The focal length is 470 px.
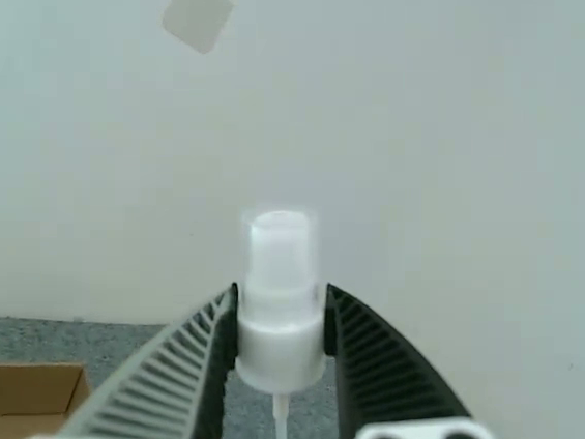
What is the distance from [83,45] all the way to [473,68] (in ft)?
1.421

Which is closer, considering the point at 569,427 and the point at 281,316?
the point at 281,316

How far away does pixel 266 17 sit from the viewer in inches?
19.20

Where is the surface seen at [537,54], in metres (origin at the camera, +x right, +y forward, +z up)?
(0.301, 0.569, 0.202)

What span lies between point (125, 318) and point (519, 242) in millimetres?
543

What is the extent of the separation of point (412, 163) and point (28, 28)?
0.440m

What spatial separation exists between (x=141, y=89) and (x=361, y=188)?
28.6 centimetres

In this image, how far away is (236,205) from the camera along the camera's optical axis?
1.857 ft

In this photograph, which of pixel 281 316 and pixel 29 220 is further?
pixel 29 220

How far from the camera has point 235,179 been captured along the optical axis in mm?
554

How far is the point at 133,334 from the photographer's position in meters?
0.546

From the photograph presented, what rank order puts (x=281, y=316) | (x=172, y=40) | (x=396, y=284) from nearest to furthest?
(x=281, y=316)
(x=172, y=40)
(x=396, y=284)

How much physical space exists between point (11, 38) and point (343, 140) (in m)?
0.348

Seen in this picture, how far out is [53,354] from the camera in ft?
1.565

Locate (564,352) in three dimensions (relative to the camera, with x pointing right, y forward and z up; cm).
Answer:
(35.6, 60.1, -17.4)

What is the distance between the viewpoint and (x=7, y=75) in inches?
16.93

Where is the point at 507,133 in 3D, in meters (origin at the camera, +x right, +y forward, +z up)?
(0.281, 0.605, 0.113)

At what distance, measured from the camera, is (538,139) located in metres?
0.612

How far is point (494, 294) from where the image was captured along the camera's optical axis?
68.9 cm

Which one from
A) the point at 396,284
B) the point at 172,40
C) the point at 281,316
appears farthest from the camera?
the point at 396,284

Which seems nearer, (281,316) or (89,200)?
(281,316)

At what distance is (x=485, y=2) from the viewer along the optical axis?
530 millimetres

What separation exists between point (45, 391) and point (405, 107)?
18.90 inches
